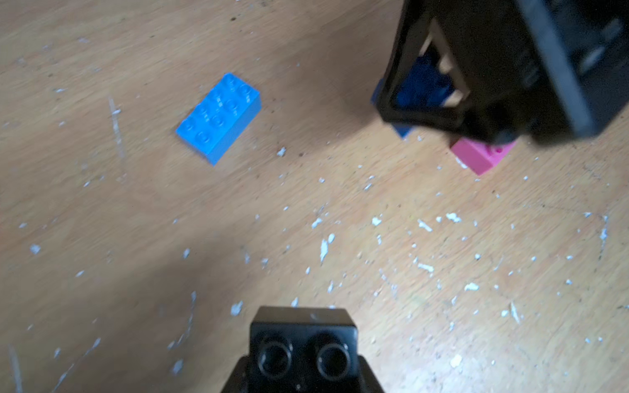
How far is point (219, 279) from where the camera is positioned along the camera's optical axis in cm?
19.1

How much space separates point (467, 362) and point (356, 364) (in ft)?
0.515

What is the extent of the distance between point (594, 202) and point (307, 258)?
0.238 m

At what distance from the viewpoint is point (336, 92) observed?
0.812 ft

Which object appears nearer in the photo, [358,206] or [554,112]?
[554,112]

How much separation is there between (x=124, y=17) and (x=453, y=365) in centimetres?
37.5

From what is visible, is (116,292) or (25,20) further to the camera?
(25,20)

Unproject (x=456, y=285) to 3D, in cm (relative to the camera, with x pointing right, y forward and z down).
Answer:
(10.3, 20.8, 6.1)

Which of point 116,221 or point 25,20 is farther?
point 25,20

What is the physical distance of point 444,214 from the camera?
224 millimetres

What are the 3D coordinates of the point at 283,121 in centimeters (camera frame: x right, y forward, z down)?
(-2.6, 23.4, -5.8)

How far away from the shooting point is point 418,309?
20.0 cm

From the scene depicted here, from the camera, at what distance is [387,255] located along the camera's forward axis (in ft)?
0.686

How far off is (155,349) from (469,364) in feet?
0.695

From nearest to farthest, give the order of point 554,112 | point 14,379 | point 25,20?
1. point 554,112
2. point 14,379
3. point 25,20

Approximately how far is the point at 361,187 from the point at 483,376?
0.146 meters

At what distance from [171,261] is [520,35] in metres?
0.209

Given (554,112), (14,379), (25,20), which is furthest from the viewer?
(25,20)

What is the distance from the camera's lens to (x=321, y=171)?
224 millimetres

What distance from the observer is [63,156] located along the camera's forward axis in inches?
8.07

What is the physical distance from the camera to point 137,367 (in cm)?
16.9

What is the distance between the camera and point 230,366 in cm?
17.5

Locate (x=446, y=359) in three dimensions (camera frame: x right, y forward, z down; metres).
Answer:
(0.090, 0.192, 0.104)
